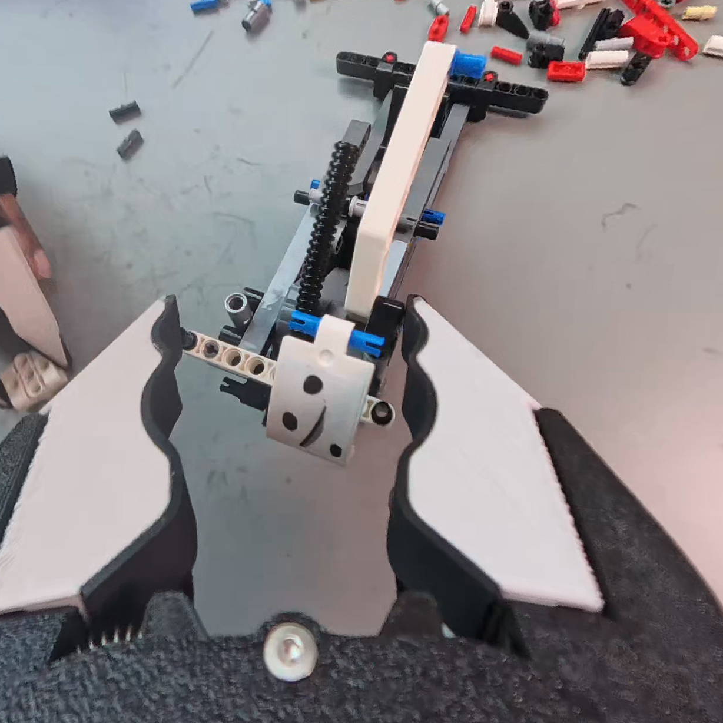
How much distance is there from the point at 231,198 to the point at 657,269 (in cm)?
19.3

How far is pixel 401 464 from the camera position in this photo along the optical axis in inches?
3.24

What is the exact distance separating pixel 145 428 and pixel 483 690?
63 millimetres

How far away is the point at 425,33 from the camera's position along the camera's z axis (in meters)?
0.255

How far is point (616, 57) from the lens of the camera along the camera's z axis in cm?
23.9

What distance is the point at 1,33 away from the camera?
261mm

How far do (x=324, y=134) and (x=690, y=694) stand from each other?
24.2cm

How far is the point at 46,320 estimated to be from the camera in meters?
0.187

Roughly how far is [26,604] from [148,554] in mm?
15

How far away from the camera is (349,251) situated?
16.0cm

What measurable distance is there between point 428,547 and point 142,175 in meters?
0.240

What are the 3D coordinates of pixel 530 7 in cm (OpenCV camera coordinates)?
(8.3, -18.2, 25.2)

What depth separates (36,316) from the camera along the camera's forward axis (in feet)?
0.602

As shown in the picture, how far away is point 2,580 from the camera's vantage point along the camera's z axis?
0.057 meters

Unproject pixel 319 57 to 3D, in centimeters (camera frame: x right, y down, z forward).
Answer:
(-2.5, -16.6, 25.1)

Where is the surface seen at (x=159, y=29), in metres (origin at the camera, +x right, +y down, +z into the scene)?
(-0.122, -0.198, 0.260)

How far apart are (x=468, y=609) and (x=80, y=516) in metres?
0.057

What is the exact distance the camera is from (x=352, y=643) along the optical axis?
2.17 inches
